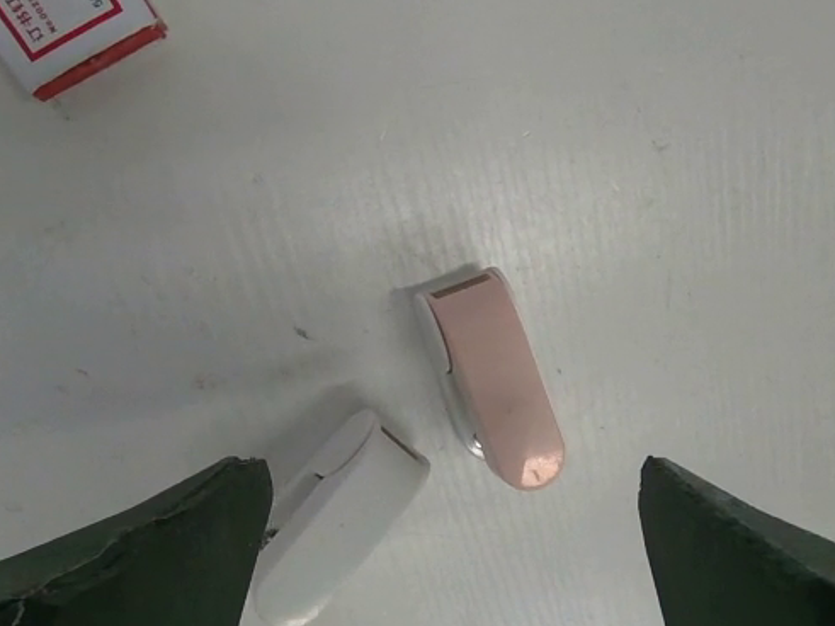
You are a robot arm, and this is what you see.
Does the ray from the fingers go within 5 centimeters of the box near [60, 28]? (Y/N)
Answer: N
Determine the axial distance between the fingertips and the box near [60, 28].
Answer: roughly 9.2 centimeters
